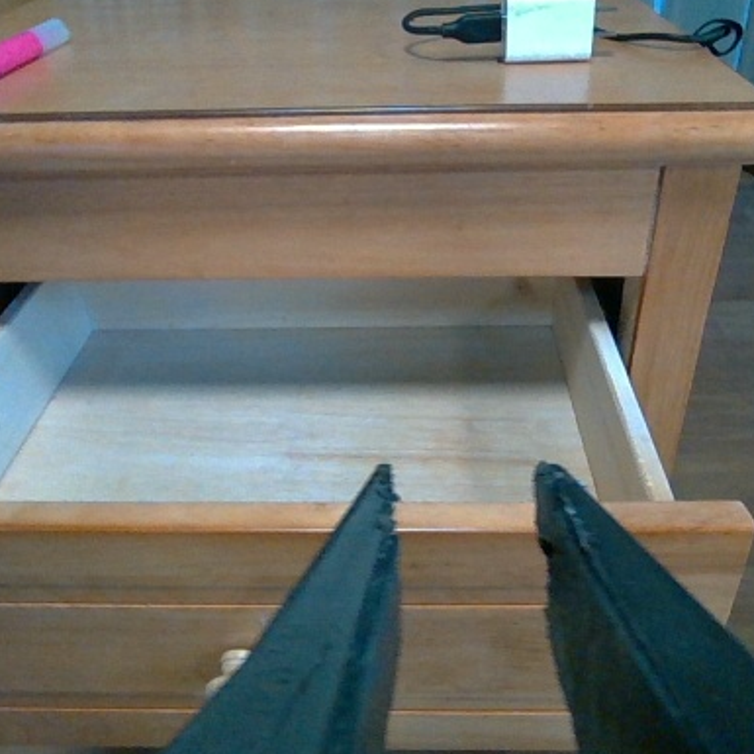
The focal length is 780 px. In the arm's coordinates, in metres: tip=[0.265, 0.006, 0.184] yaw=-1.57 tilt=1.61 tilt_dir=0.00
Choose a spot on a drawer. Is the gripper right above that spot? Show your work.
Drawer: pixel (94, 519)
Going straight down, the gripper lands: below the picture
Error right in the picture ~ -0.116 m
Error up in the picture ~ 0.126 m
Picture right, in the arm's axes = (cos(yaw), sin(yaw)) = (cos(-1.57), sin(-1.57)) = (0.001, -1.000)
Picture up, in the arm's axes = (-sin(yaw), cos(yaw)) = (1.000, 0.001)
Move = error right * picture right + error up * picture up = -0.116 * (0.001, -1.000) + 0.126 * (1.000, 0.001) = (0.126, 0.116) m
Goal = tip + move = (0.265, 0.006) + (0.126, 0.116) = (0.391, 0.122) m
Length of the move = sqrt(0.126**2 + 0.116**2) = 0.171 m
Lined up (within 0.02 m)? 0.171 >= 0.02, so no
